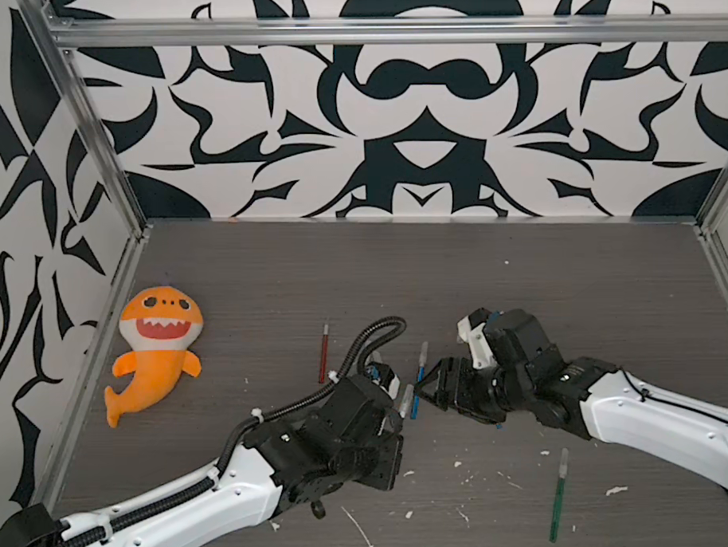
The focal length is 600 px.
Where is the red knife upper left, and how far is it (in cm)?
(322, 356), 102.4 cm
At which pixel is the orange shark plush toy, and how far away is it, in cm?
(159, 325), 97.1 cm
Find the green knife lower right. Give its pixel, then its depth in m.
(561, 482), 0.888 m
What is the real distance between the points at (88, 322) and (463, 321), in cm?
70.2
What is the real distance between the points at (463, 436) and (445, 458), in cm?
4.5
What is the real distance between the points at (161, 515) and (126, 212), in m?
0.886
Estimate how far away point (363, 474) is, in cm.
71.1
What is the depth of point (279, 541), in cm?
85.2
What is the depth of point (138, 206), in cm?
124.0
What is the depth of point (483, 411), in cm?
78.1
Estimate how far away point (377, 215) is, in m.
1.267
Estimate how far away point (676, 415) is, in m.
0.551
